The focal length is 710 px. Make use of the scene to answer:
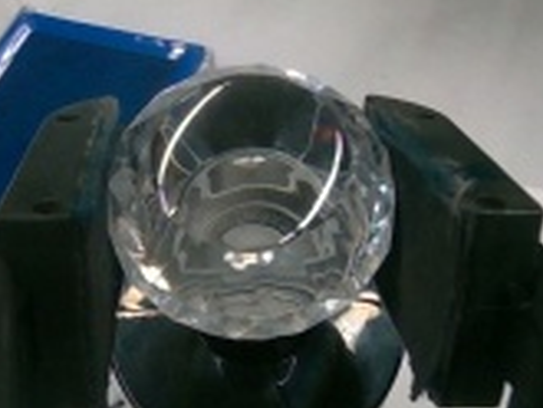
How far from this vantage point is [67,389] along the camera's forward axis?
3.33 inches

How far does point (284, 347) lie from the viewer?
110 millimetres

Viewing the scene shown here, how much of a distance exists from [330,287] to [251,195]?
17mm

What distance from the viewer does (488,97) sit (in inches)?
10.67

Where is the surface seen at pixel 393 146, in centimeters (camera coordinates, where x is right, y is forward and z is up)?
(1.7, 10.4, 0.8)

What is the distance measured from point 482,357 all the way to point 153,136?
52 millimetres

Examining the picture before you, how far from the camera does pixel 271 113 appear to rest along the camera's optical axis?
103mm

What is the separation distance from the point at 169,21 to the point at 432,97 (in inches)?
4.50

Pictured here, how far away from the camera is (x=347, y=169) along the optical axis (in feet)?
0.33

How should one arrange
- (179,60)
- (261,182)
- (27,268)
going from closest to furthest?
(27,268)
(261,182)
(179,60)

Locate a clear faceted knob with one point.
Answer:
(251,202)

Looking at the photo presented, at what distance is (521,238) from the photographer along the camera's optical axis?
84mm

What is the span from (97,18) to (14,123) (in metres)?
0.07

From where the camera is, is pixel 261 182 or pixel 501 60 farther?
pixel 501 60

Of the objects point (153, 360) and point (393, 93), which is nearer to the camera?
point (153, 360)

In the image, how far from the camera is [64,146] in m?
0.10

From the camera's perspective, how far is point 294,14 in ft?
0.99

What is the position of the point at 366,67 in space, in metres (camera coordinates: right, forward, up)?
(0.036, 0.283, 0.053)
